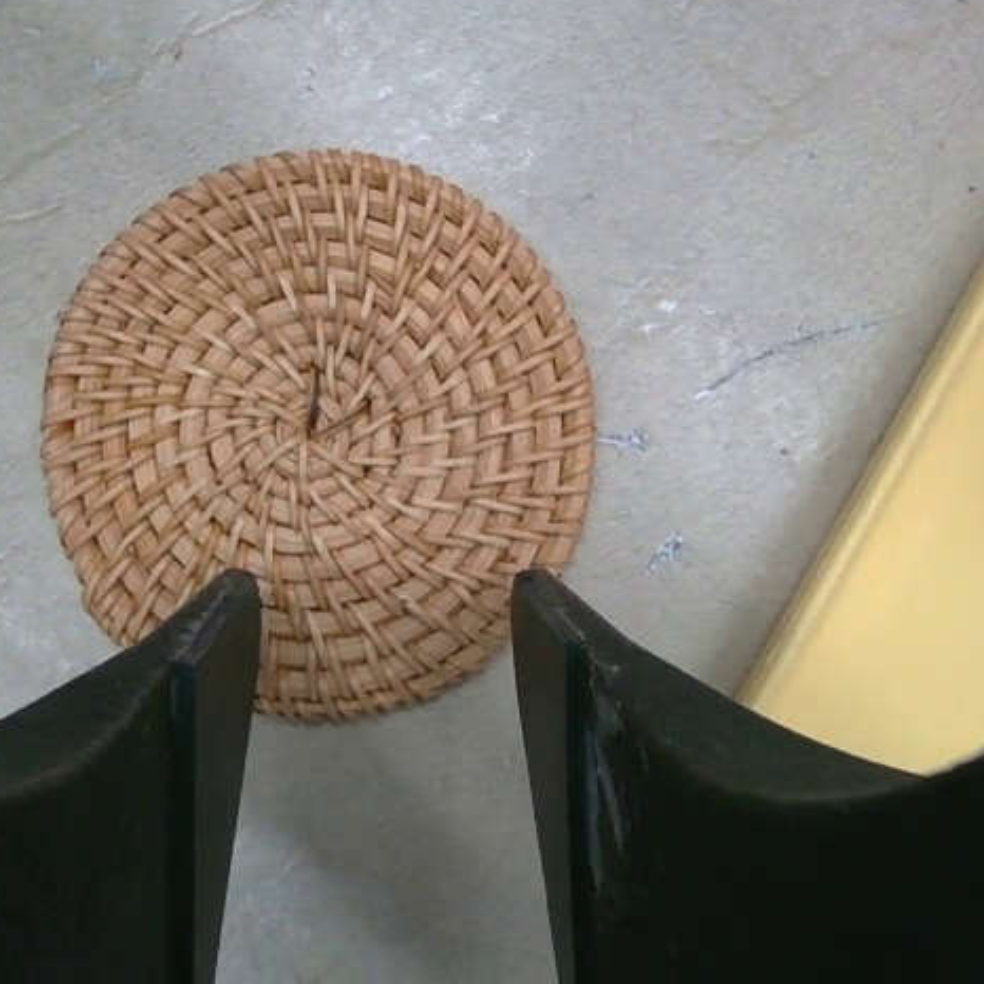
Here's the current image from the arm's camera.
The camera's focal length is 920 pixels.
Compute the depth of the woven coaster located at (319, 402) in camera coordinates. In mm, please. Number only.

162

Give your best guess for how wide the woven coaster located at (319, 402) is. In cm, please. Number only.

9.7

